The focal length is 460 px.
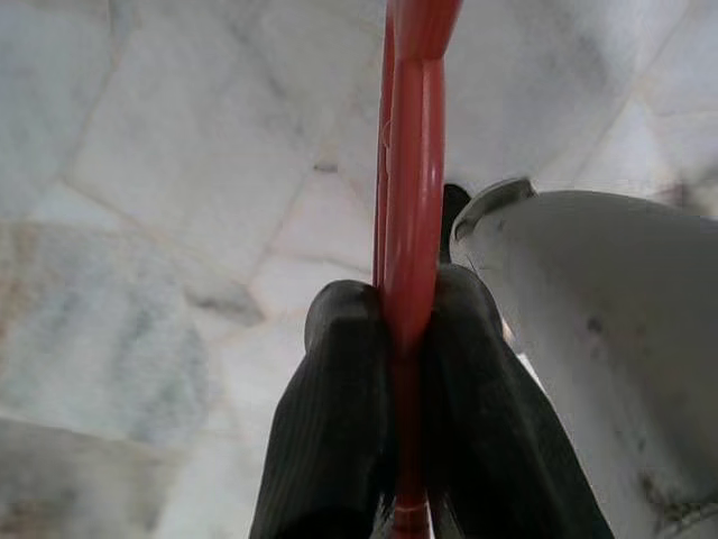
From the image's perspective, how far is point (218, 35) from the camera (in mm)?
600

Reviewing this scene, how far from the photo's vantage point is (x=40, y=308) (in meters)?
0.68

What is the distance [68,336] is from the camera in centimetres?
68.5

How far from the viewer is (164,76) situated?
0.62 metres

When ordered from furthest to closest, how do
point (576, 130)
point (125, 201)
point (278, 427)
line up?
point (125, 201)
point (576, 130)
point (278, 427)

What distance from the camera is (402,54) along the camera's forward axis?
0.07 m

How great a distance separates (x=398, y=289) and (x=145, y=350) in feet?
2.28

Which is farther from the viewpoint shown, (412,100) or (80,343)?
(80,343)

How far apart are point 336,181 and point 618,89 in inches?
14.54

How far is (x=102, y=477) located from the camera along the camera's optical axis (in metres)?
0.73

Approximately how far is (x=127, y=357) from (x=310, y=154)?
40.7 cm

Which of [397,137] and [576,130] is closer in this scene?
[397,137]

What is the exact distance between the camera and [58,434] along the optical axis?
2.383 feet

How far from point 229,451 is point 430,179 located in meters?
0.71

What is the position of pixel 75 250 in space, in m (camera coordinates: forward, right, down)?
(0.665, -0.422, -0.027)

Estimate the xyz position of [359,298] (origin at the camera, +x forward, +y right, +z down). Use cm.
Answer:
(7.6, -0.1, 0.5)

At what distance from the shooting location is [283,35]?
1.932 feet
